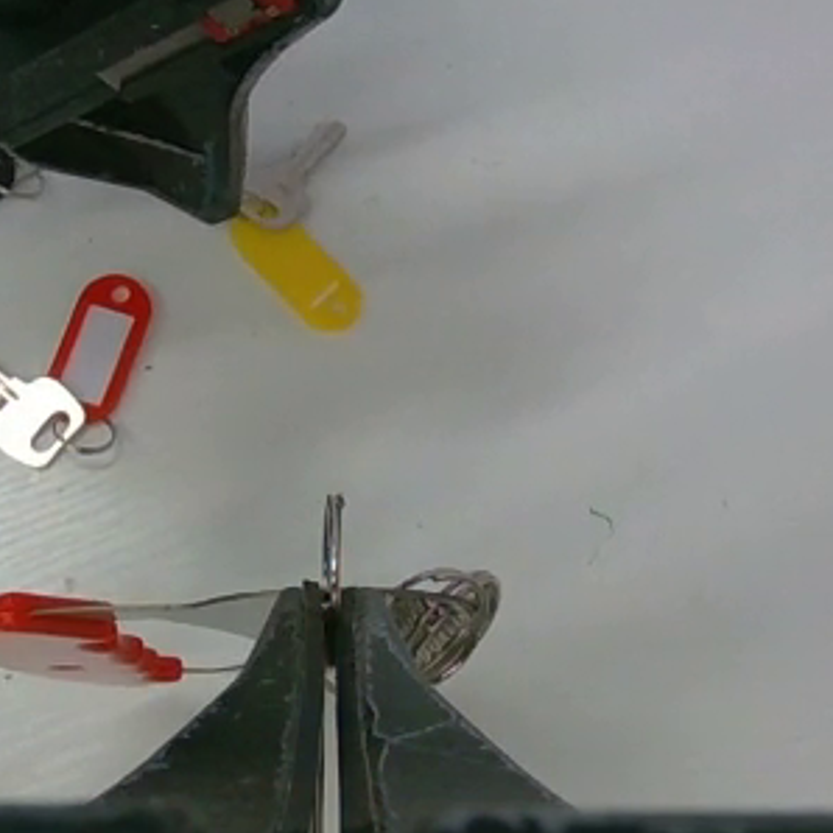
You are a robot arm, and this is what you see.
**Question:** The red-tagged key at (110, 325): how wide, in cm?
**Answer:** 2.2 cm

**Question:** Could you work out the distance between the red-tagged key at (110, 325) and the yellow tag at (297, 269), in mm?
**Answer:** 60 mm

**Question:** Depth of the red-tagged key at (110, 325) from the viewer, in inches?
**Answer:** 12.8 in

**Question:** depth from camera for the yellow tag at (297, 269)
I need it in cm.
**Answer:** 34.0 cm

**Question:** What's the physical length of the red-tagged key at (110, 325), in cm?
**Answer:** 4.0 cm

